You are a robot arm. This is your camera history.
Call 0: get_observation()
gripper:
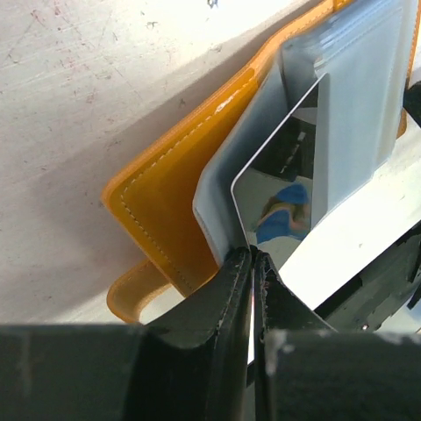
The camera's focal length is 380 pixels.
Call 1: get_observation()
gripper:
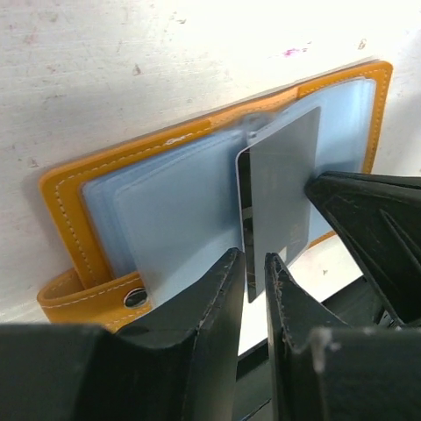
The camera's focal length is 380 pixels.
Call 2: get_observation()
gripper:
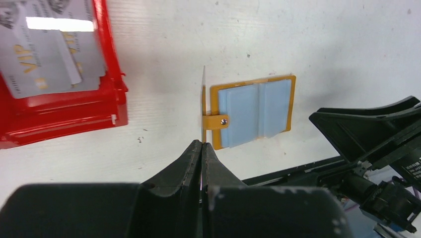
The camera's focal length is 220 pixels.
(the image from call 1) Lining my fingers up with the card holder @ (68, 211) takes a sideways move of 5.8 centimeters to the left.
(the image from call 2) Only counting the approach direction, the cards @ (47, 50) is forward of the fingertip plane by 10.8 centimeters.
